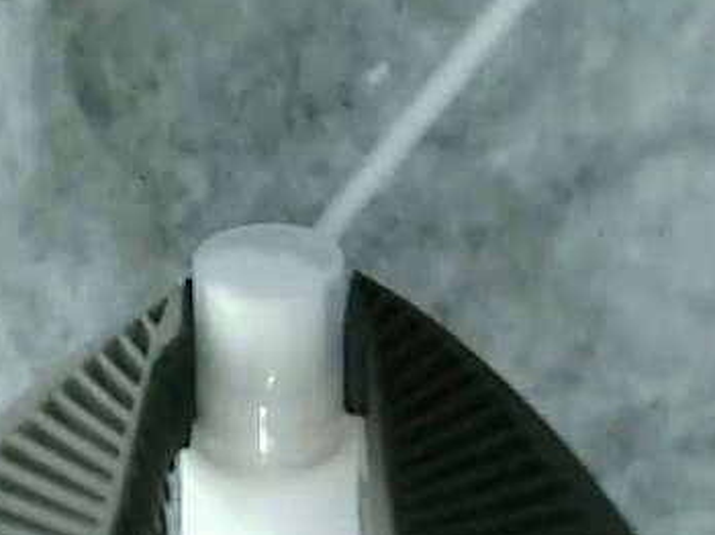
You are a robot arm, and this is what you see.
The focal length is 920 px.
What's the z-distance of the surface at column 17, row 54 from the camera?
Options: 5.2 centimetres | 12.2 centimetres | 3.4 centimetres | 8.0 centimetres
12.2 centimetres
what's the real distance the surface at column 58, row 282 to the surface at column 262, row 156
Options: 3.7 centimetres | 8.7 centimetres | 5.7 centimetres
3.7 centimetres
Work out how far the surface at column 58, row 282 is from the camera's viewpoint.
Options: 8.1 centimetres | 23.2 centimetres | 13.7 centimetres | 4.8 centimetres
13.7 centimetres
